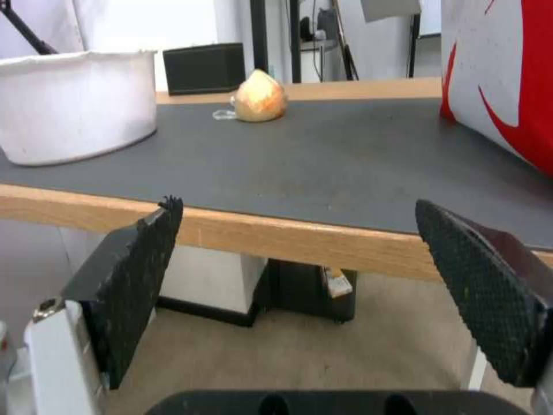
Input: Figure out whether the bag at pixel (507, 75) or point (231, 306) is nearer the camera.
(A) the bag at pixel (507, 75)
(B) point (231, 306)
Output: A
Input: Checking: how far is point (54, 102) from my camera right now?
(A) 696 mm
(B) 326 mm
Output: B
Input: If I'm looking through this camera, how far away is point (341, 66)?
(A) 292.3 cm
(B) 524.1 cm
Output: A
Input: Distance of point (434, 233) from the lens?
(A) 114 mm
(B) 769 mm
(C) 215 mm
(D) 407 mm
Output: A
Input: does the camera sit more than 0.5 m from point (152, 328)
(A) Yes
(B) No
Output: A
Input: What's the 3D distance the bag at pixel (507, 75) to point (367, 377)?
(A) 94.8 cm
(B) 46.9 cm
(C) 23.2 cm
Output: A
